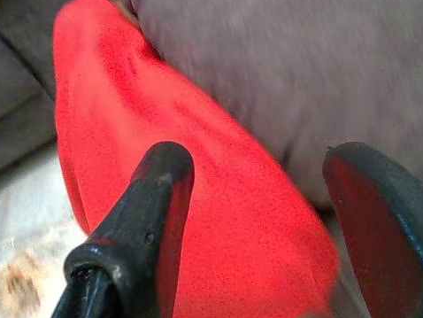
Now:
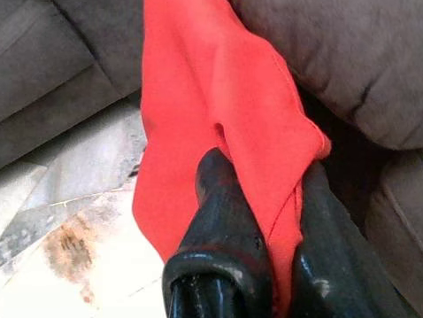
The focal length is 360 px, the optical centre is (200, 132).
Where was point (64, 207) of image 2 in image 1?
[11, 244]
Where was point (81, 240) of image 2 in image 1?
[30, 280]
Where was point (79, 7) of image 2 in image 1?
[22, 35]
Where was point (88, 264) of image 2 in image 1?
[36, 307]
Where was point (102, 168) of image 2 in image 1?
[52, 200]
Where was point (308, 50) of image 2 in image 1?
[227, 109]
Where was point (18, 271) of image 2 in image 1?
out of view
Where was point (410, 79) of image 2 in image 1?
[327, 141]
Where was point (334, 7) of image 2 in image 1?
[249, 68]
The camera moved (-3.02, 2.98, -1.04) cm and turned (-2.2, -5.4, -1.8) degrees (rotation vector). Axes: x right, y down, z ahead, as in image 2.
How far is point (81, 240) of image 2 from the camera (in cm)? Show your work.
Match in image 1: (30, 280)
Lens distortion: small
Corrected for the turn = (30, 280) rotated by (2.2, 5.4, 1.8) degrees = (68, 254)
Parallax in y = 254 - 240 = 14 px
Pixels from centre = 254 - 132 = 122 px
Depth = (focal length * move down - pixels from centre * move ahead) / parallax = (360 * 2.98 - 122 * (-1.04)) / 14 = (1072.8 - (-126.88)) / 14 = 1199.68 / 14 = 85.7 cm
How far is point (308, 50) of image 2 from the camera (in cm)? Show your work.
Match in image 1: (227, 109)
Lens distortion: small
Corrected for the turn = (227, 109) rotated by (2.2, 5.4, 1.8) degrees = (263, 96)
Parallax in y = 96 - 50 = 46 px
Pixels from centre = 96 - 132 = -36 px
Depth = (focal length * move down - pixels from centre * move ahead) / parallax = (360 * 2.98 - (-36) * (-1.04)) / 46 = (1072.8 - 37.44) / 46 = 1035.36 / 46 = 22.5 cm
